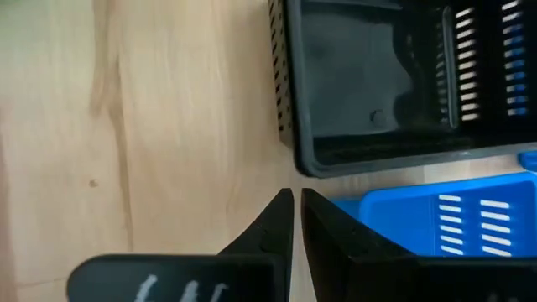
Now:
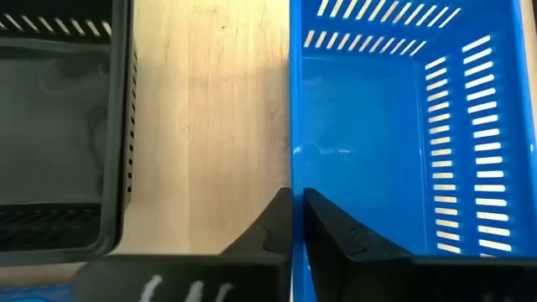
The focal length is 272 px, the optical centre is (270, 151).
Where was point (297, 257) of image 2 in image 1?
on the gripper
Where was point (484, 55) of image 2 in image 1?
out of view
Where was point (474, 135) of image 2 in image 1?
out of view
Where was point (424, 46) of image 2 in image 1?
out of view
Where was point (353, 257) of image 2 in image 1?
on the gripper
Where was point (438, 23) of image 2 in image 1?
out of view
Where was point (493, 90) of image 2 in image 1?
out of view
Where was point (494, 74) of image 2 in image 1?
out of view
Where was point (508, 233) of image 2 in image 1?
out of view
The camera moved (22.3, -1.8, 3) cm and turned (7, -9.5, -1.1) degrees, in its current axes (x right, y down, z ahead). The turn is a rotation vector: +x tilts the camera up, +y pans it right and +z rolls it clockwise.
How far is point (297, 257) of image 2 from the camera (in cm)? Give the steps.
Same point in image 1: it moves with the camera, so can't triangulate
Depth by eye ~ 9.2 cm
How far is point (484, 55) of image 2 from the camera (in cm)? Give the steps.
Same point in image 1: out of view, so can't triangulate
Depth by eye ~ 13.0 cm
